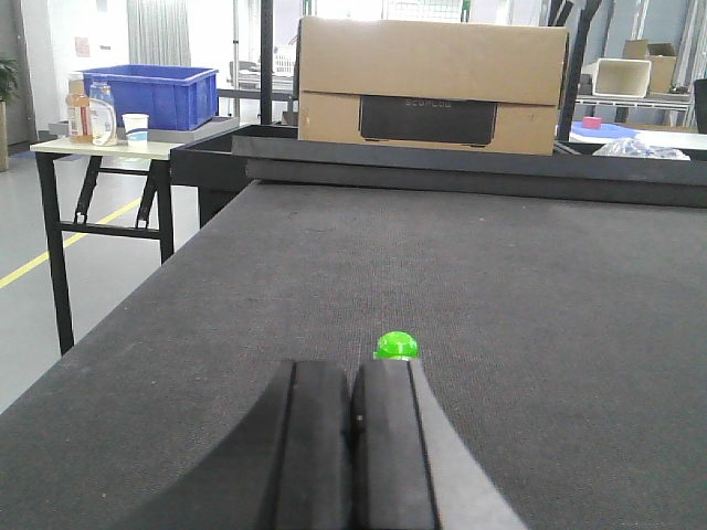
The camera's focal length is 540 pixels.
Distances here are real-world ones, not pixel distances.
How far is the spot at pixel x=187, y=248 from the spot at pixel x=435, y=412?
61.8 cm.
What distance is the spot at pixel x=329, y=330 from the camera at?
48.4 cm.
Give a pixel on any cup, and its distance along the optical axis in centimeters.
x=135, y=126, 148.4 cm
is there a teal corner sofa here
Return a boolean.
False
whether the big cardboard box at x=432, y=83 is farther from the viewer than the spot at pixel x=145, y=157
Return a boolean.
False
